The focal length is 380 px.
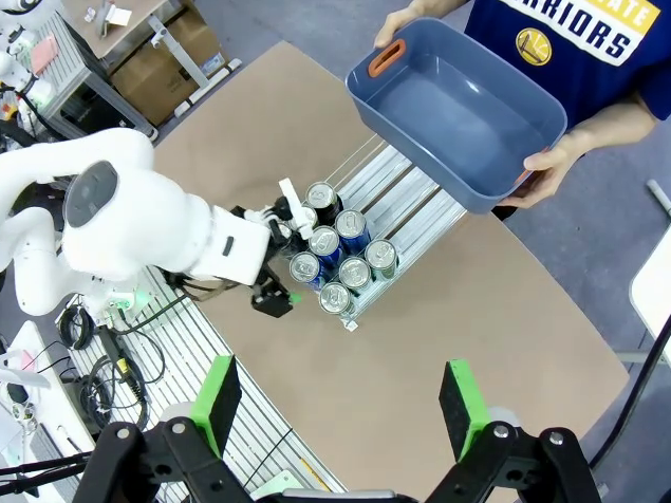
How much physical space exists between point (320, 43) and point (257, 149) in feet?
4.513

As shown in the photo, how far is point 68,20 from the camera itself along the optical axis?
1.472 meters

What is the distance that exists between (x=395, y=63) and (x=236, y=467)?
953 millimetres

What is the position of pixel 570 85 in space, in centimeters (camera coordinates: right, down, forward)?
(37.5, -26.9, 49.0)

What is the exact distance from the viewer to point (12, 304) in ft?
6.458

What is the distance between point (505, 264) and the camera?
2.338ft

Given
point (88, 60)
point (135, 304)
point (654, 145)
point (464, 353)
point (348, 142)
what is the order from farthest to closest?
1. point (654, 145)
2. point (88, 60)
3. point (135, 304)
4. point (348, 142)
5. point (464, 353)

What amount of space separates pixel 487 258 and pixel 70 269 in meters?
0.914

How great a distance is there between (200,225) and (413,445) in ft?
1.910

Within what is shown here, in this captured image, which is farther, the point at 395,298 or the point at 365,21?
the point at 365,21

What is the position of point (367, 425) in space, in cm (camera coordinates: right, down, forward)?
(6.2, 33.9, 69.3)

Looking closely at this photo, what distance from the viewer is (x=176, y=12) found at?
170.5 centimetres

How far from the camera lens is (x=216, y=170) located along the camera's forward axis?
869 mm

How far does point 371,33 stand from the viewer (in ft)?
6.122

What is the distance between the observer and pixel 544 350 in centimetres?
66.3

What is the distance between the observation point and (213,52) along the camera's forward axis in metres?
1.818
